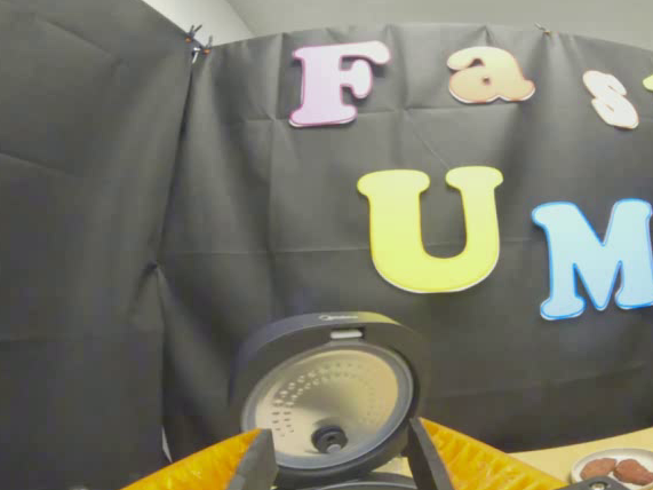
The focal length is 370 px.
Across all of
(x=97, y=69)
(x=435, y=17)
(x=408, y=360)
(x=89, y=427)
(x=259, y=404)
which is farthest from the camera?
(x=435, y=17)

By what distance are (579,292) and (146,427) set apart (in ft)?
3.77

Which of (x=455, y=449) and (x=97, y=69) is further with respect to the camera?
(x=97, y=69)

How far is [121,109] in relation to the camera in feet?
2.76

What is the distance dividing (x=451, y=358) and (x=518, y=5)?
2908mm

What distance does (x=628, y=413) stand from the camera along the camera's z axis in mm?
617

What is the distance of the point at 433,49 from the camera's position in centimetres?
97.4

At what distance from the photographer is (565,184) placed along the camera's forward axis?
0.79 m

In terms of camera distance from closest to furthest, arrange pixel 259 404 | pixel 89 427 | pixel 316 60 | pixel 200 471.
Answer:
pixel 200 471 → pixel 259 404 → pixel 89 427 → pixel 316 60

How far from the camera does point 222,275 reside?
35.75 inches

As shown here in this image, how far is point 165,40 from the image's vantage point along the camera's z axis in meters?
1.00

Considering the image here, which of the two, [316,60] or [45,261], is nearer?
[45,261]

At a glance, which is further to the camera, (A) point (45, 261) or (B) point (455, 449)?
(A) point (45, 261)

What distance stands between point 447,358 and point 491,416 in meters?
0.21

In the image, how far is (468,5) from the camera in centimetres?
210.2

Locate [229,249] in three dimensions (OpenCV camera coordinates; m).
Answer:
(-0.252, 0.012, 0.921)

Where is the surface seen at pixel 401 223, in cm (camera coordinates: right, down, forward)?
(17.7, -5.7, 84.4)

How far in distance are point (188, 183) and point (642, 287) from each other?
129.6 centimetres

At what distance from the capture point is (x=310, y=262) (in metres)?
0.88

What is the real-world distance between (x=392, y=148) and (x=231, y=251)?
0.52 meters

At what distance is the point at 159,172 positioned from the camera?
97.0cm

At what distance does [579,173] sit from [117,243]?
47.66 inches

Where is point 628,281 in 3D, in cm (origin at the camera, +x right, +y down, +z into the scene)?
(76.7, 10.4, 69.3)
